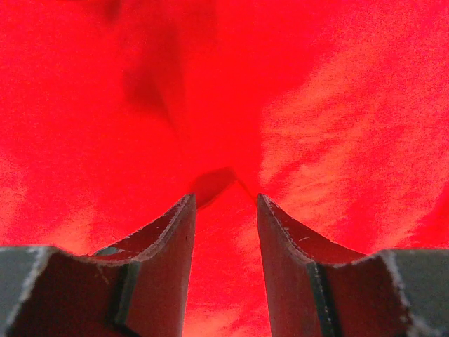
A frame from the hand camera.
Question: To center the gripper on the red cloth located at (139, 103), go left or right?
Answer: The red cloth located at (139, 103)? left.

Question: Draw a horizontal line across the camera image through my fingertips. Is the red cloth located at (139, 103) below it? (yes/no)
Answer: No.

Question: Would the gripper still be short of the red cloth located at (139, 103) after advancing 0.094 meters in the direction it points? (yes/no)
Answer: No

